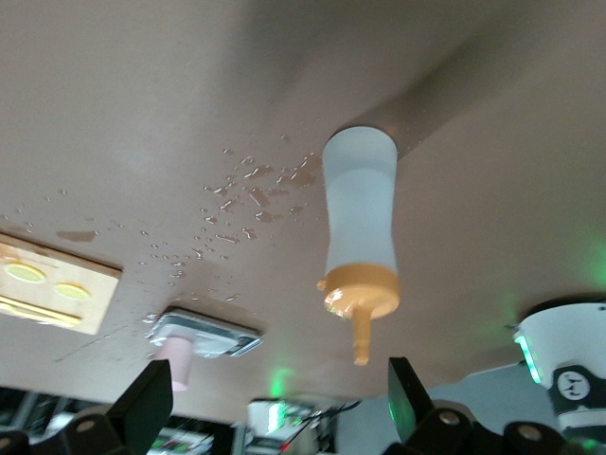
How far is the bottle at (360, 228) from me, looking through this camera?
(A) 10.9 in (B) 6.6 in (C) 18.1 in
(A) 10.9 in
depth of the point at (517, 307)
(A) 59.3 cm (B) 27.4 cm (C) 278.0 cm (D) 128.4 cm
(A) 59.3 cm
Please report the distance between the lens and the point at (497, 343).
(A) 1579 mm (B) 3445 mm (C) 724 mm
(C) 724 mm
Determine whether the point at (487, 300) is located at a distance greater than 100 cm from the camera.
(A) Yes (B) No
(B) No
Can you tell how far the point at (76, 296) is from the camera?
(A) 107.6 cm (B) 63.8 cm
(B) 63.8 cm
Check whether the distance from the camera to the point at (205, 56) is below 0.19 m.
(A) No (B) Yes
(A) No
